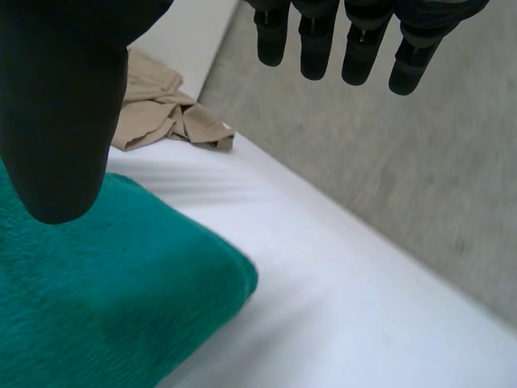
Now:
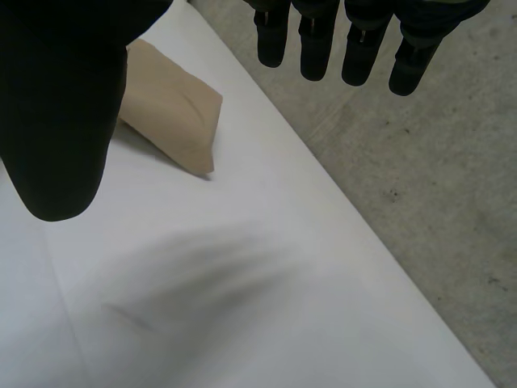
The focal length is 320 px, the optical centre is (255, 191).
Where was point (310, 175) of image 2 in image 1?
[375, 245]
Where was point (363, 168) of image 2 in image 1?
[420, 225]
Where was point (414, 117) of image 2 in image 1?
[457, 168]
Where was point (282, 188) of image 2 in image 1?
[369, 270]
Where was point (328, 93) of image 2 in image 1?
[362, 162]
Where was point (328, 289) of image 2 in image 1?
[474, 374]
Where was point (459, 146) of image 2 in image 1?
[514, 187]
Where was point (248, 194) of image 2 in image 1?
[354, 288]
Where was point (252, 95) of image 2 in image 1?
[289, 179]
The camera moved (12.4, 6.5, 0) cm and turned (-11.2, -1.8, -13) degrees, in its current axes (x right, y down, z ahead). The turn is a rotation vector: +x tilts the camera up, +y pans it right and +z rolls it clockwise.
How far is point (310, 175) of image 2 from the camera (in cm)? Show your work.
Match in image 1: (375, 245)
Lens distortion: small
Without the rotation = (375, 245) rotated by (11.2, 1.8, 13) degrees = (376, 209)
Shift in x = 376 - 310 = 66 px
Pixels from centre = 376 - 255 = 121 px
Depth = (focal length · move right - pixels from centre · move ahead) / shift = (320 · 12.4 - 121 · 0) / 66 = (3968 - 0) / 66 = 3968 / 66 = 60.1 cm
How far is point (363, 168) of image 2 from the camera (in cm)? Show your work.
Match in image 1: (420, 225)
Lens distortion: small
Without the rotation = (420, 225) rotated by (11.2, 1.8, 13) degrees = (426, 200)
Shift in x = 426 - 363 = 63 px
Pixels from centre = 426 - 255 = 171 px
Depth = (focal length · move right - pixels from centre · move ahead) / shift = (320 · 12.4 - 171 · 0) / 63 = (3968 - 0) / 63 = 3968 / 63 = 63.0 cm
